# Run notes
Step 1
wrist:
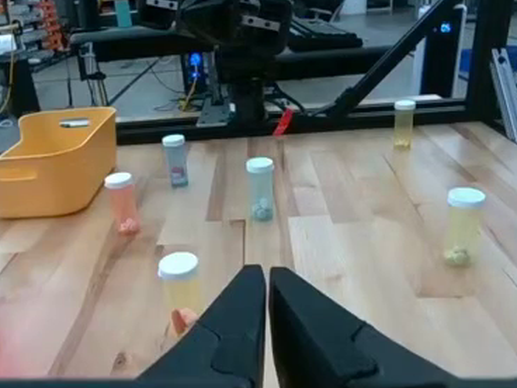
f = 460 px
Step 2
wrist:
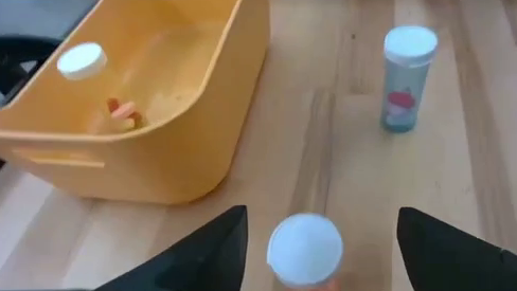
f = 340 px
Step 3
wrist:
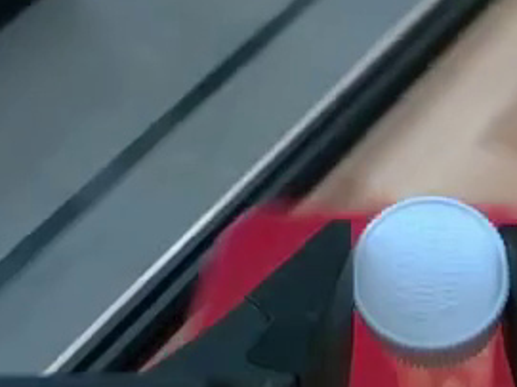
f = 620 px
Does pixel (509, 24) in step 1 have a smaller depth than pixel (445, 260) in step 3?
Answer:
no
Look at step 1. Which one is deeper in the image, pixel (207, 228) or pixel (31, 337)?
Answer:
pixel (207, 228)
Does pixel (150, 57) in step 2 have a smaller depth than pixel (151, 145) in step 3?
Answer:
yes
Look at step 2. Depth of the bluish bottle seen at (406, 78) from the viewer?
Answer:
~0.176m
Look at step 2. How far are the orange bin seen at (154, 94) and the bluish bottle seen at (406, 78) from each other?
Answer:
~0.188m
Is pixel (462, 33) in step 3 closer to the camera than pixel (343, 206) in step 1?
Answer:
yes
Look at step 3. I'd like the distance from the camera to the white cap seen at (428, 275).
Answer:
~0.094m
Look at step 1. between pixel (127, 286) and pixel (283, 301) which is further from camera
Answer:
pixel (127, 286)
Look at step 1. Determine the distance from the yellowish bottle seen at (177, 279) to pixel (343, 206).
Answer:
~0.217m
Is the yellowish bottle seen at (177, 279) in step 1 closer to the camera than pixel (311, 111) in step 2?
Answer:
no
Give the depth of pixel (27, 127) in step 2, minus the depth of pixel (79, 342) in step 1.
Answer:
-0.094m
